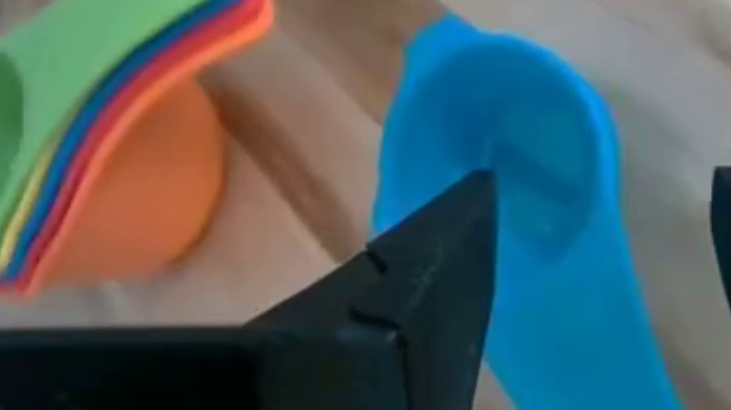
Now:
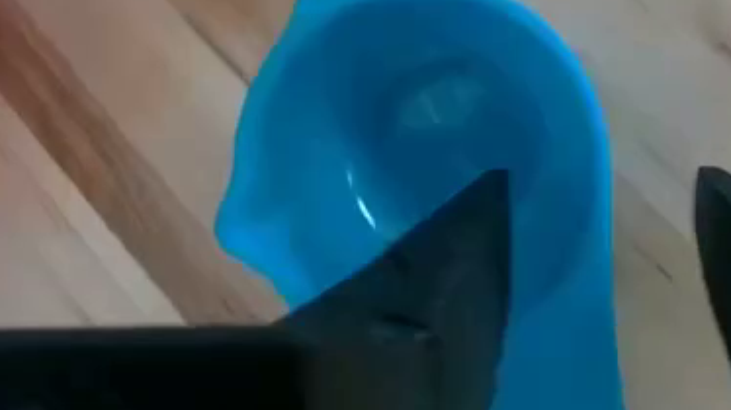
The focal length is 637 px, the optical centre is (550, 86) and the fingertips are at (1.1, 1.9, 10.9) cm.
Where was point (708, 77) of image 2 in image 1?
[715, 79]
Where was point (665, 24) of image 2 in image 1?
[675, 44]
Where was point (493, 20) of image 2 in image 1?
[526, 62]
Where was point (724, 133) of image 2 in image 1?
out of view
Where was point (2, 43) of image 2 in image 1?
[259, 137]
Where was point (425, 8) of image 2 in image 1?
[481, 58]
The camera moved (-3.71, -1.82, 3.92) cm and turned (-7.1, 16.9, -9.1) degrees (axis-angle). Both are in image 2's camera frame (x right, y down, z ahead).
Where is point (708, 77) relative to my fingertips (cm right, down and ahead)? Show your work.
Same point in image 1: (715, 79)
Lens distortion: small
With the camera's turn undone = (715, 79) rotated by (7.1, -16.9, 9.1) degrees = (530, 12)
Shift in x = 530 − 708 = -178 px
Pixels from centre = 530 − 550 = -20 px
Depth = (focal length × move right − pixels from centre × move ahead) / shift = (637 × (-3.71) − (-20) × 3.92) / (-178) = (-2363.27 − (-78.4)) / (-178) = -2284.87 / (-178) = 12.8 cm
Right of the camera = (x − centre x) × depth / focal length = (708 − 550) × 12.8 / 637 = 3.2 cm
Down from the camera = (y − centre y) × depth / focal length = (77 − 86) × 12.8 / 637 = -0.2 cm
Offset = (right, down, depth) − fingertips = (3.2, -0.2, 12.8) − (1.1, 1.9, 10.9) = (2.1, -2.1, 1.9) cm
Would closing now pinch that exact spot? no
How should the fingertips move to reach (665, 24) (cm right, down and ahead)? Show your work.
Same point in image 1: (675, 44)
Lens distortion: small
With the camera's turn undone = (675, 44) rotated by (7.1, -16.9, 9.1) degrees = (498, -30)
Shift in x = 498 − 665 = -167 px
Pixels from centre = 498 − 550 = -52 px
Depth = (focal length × move right − pixels from centre × move ahead) / shift = (637 × (-3.71) − (-52) × 3.92) / (-167) = (-2363.27 − (-203.84)) / (-167) = -2159.43 / (-167) = 12.9 cm
Right of the camera = (x − centre x) × depth / focal length = (665 − 550) × 12.9 / 637 = 2.3 cm
Down from the camera = (y − centre y) × depth / focal length = (24 − 86) × 12.9 / 637 = -1.3 cm
Offset = (right, down, depth) − fingertips = (2.3, -1.3, 12.9) − (1.1, 1.9, 10.9) = (1.2, -3.2, 2.0) cm
Would closing now pinch that exact spot? no
